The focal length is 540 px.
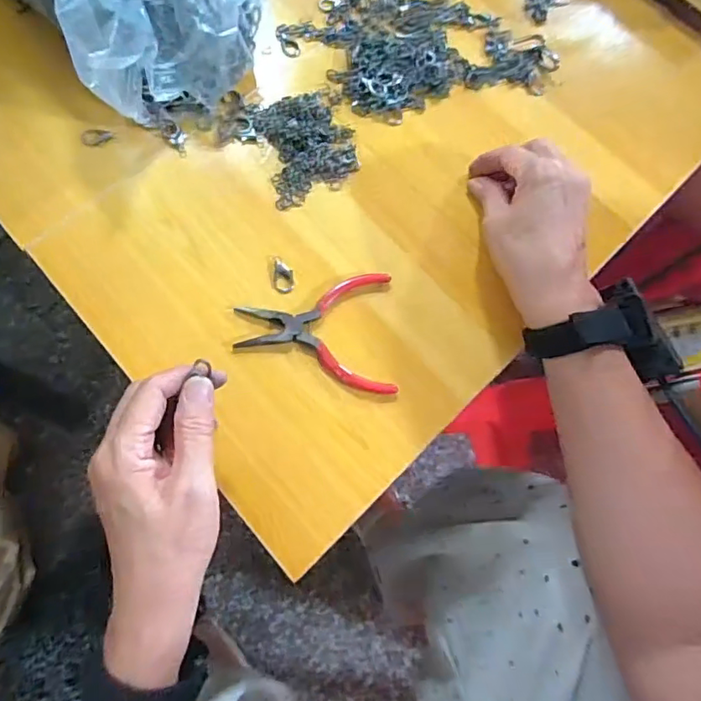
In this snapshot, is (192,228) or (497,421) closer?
(192,228)

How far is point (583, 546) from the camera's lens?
0.381 metres

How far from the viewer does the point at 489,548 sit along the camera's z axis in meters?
0.487

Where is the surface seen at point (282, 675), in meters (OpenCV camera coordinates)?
(-0.101, 0.439, 0.788)

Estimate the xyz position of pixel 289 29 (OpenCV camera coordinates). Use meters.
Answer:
(-0.055, -0.288, 0.451)

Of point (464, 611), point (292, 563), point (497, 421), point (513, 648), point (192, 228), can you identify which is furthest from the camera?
point (497, 421)

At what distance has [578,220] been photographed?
37.7cm

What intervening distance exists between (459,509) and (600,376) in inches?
9.99

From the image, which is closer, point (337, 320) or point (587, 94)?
point (337, 320)

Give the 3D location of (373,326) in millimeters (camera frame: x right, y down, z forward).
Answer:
(14, -20, 398)

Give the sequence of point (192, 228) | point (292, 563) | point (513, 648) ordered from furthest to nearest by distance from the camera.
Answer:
point (513, 648) > point (192, 228) > point (292, 563)

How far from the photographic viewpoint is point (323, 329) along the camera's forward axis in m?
0.385

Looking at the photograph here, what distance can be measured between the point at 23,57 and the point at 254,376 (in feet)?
1.090

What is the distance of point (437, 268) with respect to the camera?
1.383ft

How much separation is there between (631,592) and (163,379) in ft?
0.953

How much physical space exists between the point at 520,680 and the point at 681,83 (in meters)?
0.516

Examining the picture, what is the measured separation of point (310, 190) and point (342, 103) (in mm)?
90

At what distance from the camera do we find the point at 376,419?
1.249ft

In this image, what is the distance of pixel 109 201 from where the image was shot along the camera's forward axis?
38.1 centimetres

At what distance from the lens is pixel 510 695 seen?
0.459m

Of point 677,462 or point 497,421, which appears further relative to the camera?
point 497,421

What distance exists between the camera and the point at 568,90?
489mm

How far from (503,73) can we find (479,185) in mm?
128
